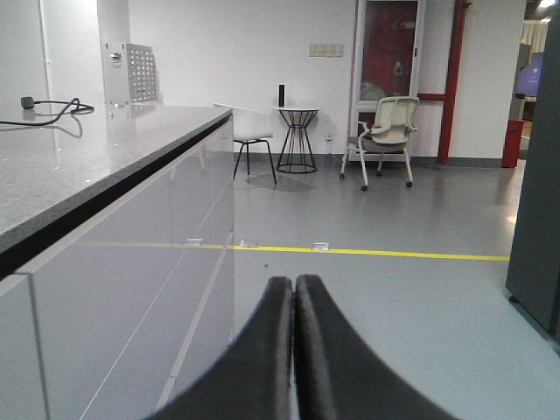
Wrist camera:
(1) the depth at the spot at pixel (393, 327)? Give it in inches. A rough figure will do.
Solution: 73 inches
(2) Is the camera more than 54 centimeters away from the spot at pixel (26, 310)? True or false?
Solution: false
